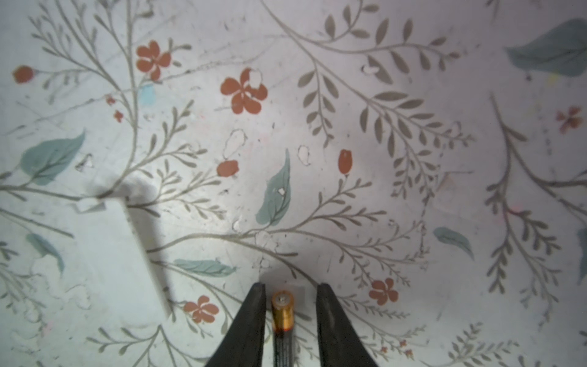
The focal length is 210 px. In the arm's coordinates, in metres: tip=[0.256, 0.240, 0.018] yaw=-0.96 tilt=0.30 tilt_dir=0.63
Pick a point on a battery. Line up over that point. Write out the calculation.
Battery: at (282, 300)
Going straight down, the gripper lands at: (289, 293)
Gap right in the picture ≈ -0.003 m
Gap up in the picture ≈ -0.003 m
Picture right, in the arm's axes = (cos(yaw), sin(yaw)) = (cos(-0.96), sin(-0.96)) = (0.574, -0.819)
Picture up, in the arm's axes = (-sin(yaw), cos(yaw)) = (0.819, 0.574)
Move = gap right × picture right + gap up × picture up = -0.003 × (0.574, -0.819) + (-0.003) × (0.819, 0.574) = (-0.004, 0.001) m
Goal = tip + move = (0.256, 0.240) + (-0.004, 0.001) = (0.252, 0.241) m
Length of the move = √((-0.004)² + 0.001²) = 0.004 m
Lined up before moving (within 0.02 m)? 0.004 < 0.02, so yes
